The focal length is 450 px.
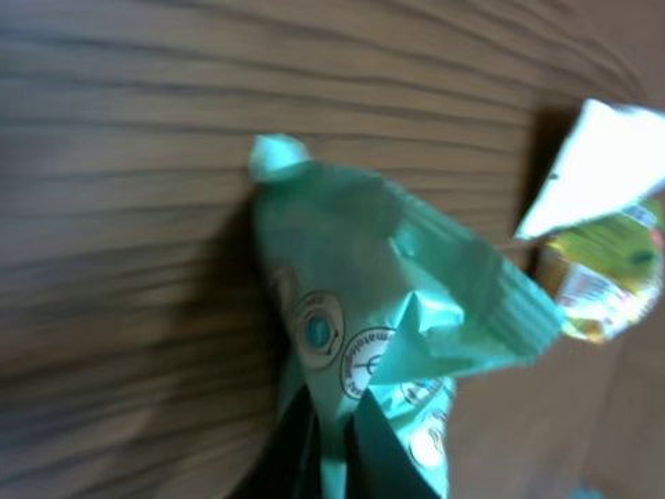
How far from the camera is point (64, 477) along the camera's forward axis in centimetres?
9.7

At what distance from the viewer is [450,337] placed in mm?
91

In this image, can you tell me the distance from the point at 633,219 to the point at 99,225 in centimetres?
29.0

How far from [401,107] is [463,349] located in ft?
0.289

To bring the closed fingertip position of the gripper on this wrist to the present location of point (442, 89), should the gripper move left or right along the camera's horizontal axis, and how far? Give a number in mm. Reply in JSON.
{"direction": "right", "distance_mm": 40}

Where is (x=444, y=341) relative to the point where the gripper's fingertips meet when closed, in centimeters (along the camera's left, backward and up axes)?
(-2.3, 0.5, 1.6)

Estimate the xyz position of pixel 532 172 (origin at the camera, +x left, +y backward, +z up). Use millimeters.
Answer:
(-108, -241, 41)

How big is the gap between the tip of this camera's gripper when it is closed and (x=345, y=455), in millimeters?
21

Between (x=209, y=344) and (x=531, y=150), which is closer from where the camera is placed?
(x=209, y=344)

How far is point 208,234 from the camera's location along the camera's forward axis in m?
0.108

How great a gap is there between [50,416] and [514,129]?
0.210m

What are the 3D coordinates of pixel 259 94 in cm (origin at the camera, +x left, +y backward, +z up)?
(1.7, -10.8, 3.7)

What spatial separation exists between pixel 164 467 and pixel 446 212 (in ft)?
0.442

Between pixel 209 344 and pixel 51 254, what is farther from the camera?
pixel 209 344

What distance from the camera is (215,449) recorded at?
12.7 centimetres

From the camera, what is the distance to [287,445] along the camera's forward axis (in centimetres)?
6.8

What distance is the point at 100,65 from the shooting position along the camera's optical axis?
0.082 m

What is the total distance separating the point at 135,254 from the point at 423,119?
0.108 m

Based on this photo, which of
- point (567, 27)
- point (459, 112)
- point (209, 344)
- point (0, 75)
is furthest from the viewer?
point (567, 27)

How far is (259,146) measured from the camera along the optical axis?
112 mm

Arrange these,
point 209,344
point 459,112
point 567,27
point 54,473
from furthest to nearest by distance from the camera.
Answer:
point 567,27 > point 459,112 > point 209,344 > point 54,473

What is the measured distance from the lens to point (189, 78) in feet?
0.311

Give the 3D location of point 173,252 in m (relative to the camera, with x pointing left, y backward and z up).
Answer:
(0.036, -0.103, -0.001)

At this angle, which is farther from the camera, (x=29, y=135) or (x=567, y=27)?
(x=567, y=27)

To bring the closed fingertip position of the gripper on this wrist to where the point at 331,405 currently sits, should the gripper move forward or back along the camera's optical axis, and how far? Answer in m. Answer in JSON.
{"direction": "back", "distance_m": 0.017}

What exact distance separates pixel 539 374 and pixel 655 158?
179 millimetres

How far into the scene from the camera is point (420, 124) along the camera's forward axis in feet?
0.518
